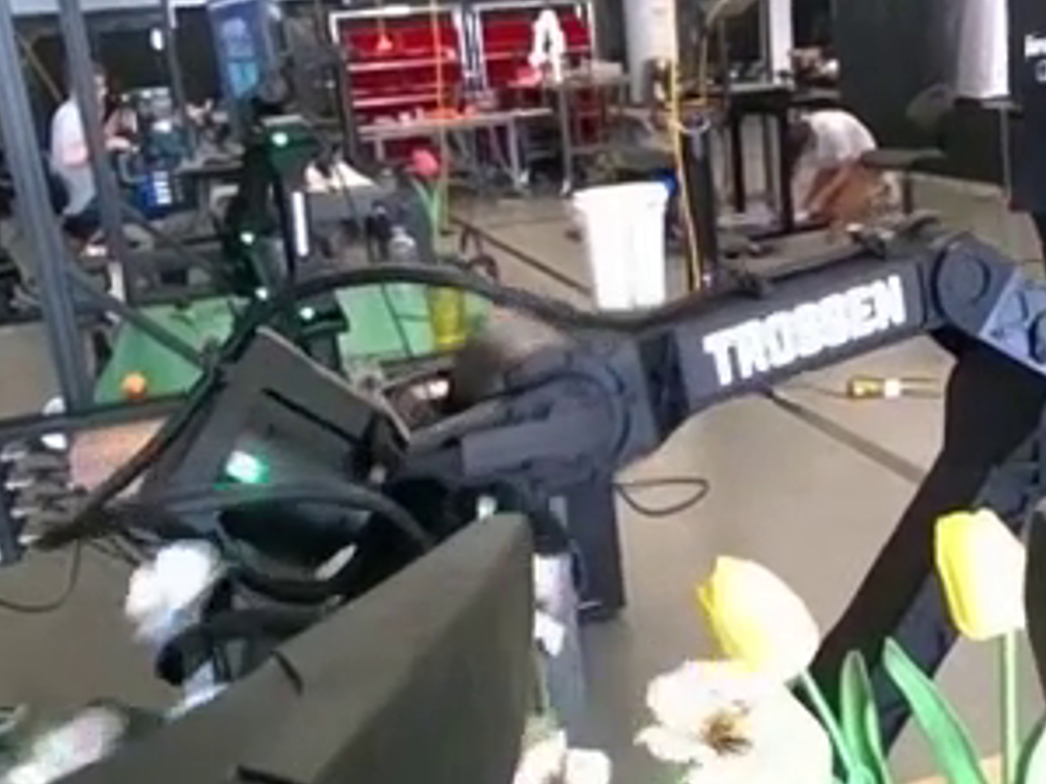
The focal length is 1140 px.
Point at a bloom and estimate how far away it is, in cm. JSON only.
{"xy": [977, 547], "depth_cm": 38.7}
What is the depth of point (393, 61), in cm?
427.9
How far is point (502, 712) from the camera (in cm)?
9.5
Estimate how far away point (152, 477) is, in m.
0.378
